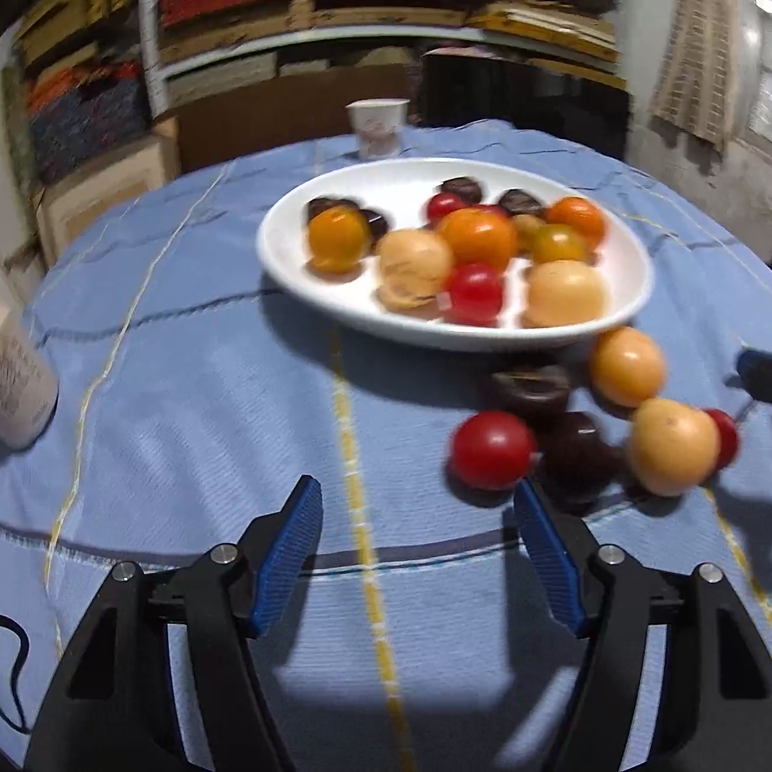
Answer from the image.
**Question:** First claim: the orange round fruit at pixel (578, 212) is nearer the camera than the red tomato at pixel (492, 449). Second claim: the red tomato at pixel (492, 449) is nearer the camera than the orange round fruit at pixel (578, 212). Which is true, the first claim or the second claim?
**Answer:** the second claim

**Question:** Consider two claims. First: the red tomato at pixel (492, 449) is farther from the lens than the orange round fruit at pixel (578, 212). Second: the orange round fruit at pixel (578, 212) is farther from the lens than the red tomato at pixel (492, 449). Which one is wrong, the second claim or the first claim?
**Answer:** the first claim

